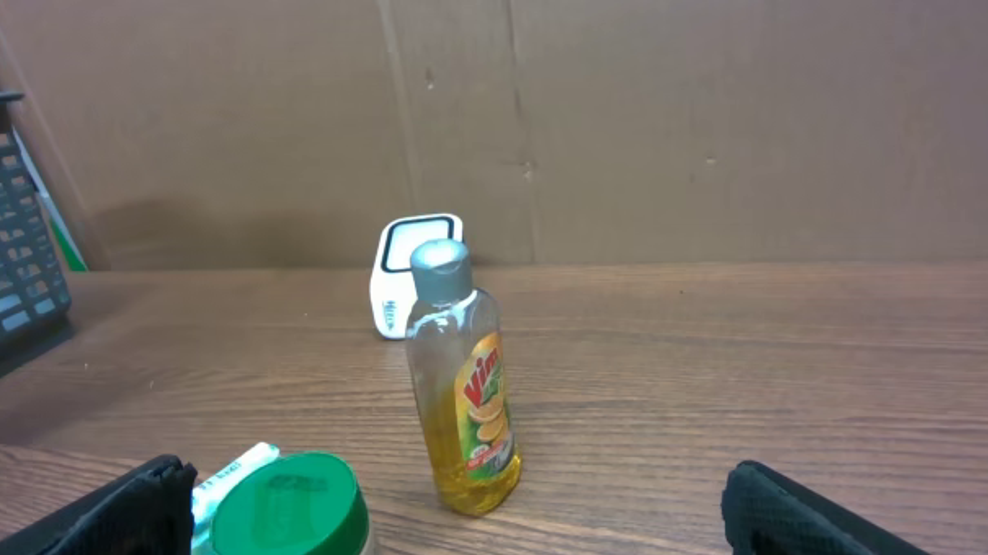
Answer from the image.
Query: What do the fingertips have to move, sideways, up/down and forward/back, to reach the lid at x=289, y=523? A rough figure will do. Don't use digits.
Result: Left by eight centimetres / down by eleven centimetres / forward by nine centimetres.
